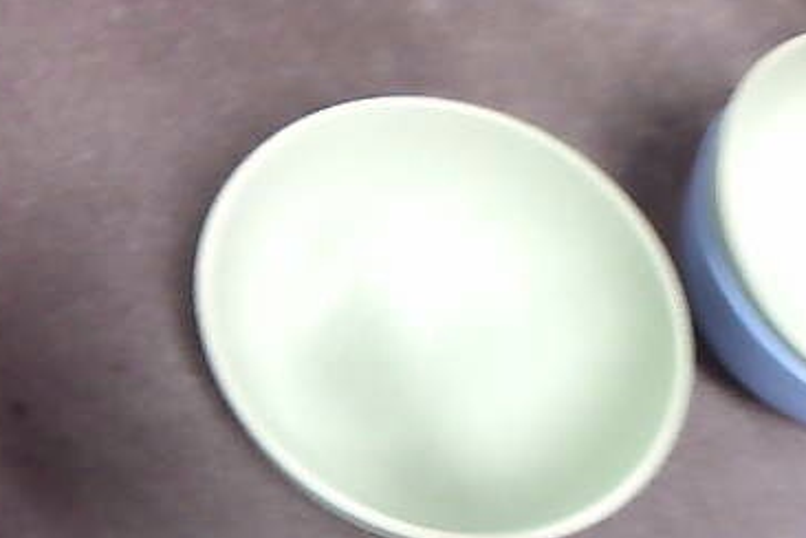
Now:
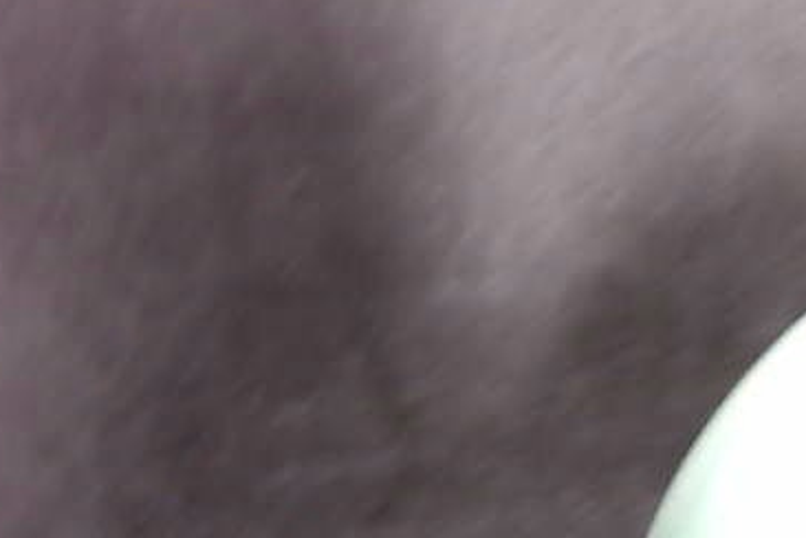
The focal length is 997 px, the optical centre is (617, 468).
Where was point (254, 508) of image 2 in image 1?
[46, 368]
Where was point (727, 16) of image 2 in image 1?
[296, 75]
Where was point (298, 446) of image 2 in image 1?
[68, 332]
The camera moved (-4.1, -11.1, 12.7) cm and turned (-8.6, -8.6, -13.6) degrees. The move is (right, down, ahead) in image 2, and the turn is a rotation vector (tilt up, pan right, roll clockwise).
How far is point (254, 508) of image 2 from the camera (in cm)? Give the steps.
Match in image 1: (46, 368)
Lens distortion: small
With the camera's turn undone = (46, 368) rotated by (8.6, 8.6, 13.6) degrees = (268, 115)
Parallax in y = 115 - 508 = -393 px
Pixels from centre = 115 - 468 = -353 px
Depth = (focal length · move down - pixels from centre · move ahead) / parallax = (997 · (-11.1) - (-353) · 12.7) / (-393) = (-11066.7 - (-4483.1)) / (-393) = -6583.6 / (-393) = 16.8 cm
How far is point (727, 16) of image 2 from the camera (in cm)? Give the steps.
Match in image 1: (296, 75)
Lens distortion: small
With the camera's turn undone = (296, 75) rotated by (8.6, 8.6, 13.6) degrees = (558, -146)
Parallax in x = 558 - 727 = -169 px
Pixels from centre = 558 - 617 = -59 px
Depth = (focal length · move right - pixels from centre · move ahead) / parallax = (997 · (-4.1) - (-59) · 12.7) / (-169) = (-4087.7 - (-749.3)) / (-169) = -3338.4 / (-169) = 19.8 cm
